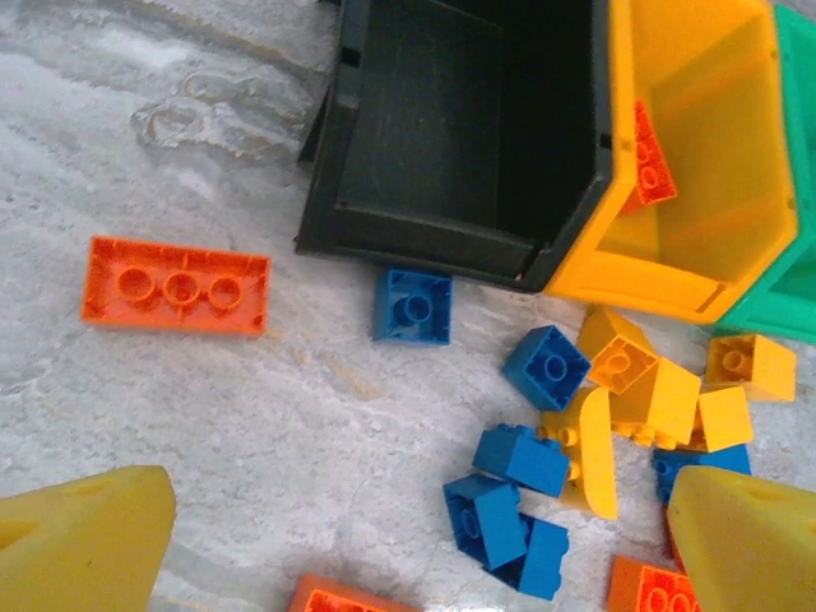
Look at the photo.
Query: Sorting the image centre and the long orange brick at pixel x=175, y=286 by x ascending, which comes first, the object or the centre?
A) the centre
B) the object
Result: B)
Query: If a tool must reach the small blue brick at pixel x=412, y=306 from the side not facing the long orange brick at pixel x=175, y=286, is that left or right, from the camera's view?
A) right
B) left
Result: A)
